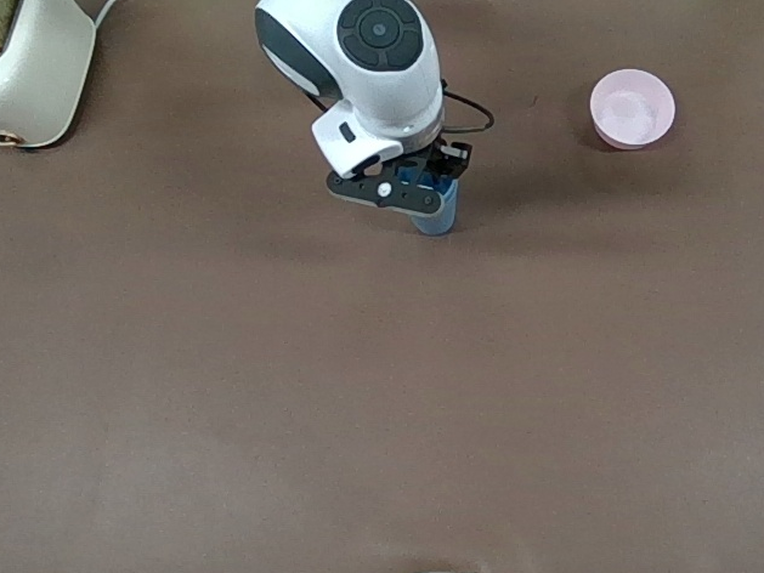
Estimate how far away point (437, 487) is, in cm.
101.0
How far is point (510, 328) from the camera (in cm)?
107.8
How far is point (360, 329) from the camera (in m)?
1.084
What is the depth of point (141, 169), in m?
1.179
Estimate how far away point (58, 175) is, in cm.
117.7
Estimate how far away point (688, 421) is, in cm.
103.0
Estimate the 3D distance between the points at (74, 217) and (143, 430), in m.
0.327
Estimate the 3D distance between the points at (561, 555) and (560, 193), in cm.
47.5
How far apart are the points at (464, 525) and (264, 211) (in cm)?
50.3
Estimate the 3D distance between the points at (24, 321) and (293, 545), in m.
0.480
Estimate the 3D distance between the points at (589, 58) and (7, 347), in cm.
92.4
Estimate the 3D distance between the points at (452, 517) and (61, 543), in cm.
48.7
